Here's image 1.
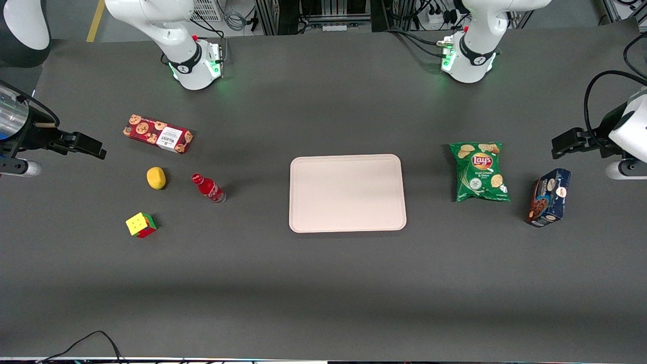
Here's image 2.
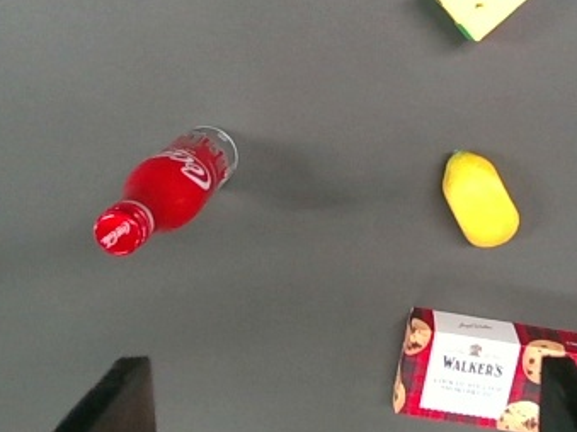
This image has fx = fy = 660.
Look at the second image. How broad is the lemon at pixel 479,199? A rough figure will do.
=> 0.05 m.
